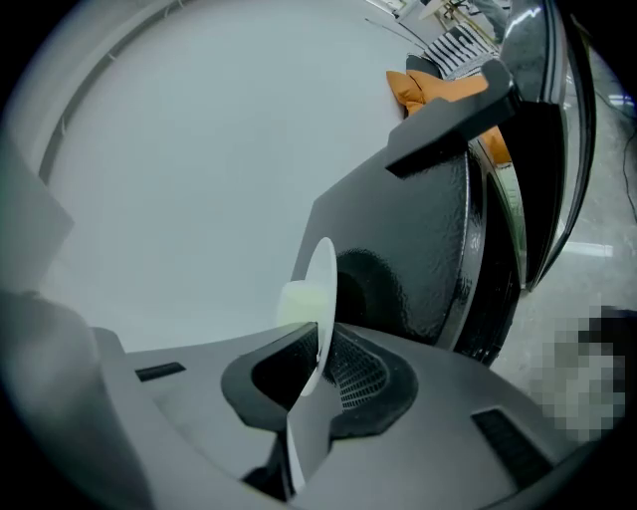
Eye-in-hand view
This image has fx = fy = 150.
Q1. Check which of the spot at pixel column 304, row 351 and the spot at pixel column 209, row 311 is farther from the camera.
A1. The spot at pixel column 209, row 311.

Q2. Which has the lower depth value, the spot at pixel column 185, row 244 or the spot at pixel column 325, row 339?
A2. The spot at pixel column 325, row 339.

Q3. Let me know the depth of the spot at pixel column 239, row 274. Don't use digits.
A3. Forty-seven centimetres.

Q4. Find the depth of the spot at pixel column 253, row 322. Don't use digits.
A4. Forty-nine centimetres.

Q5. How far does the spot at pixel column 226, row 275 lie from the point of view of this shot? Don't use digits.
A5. Forty-five centimetres.

